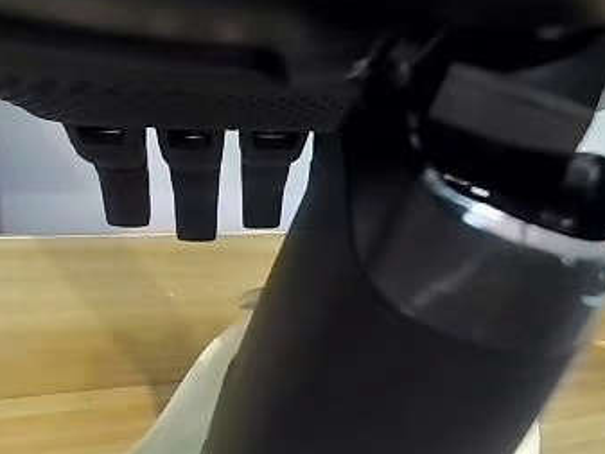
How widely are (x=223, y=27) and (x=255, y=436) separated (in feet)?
0.173

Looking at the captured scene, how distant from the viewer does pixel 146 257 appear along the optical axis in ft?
1.063

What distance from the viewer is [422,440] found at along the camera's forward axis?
6.5cm

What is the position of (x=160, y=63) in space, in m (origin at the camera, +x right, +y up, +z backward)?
(-0.015, 0.017, -0.057)

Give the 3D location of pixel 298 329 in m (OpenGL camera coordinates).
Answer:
(-0.001, -0.013, -0.066)

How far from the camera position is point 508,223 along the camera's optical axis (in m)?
0.056

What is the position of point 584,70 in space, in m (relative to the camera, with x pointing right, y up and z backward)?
(0.030, 0.017, -0.062)

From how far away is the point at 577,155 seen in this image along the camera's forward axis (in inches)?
2.60

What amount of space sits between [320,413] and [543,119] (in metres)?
0.043

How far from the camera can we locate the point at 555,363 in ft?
0.205

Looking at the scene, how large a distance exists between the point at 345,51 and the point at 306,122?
0.050 ft

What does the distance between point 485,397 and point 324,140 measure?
3.5 cm

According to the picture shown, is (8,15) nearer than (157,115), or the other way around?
(8,15)

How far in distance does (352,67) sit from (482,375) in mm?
36

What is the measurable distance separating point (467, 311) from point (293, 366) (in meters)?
0.023

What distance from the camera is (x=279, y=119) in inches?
2.79

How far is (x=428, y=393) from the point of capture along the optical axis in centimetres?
6.2

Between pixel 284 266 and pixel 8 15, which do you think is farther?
pixel 284 266

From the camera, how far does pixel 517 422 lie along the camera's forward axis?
0.066 m

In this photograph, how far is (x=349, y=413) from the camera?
65mm
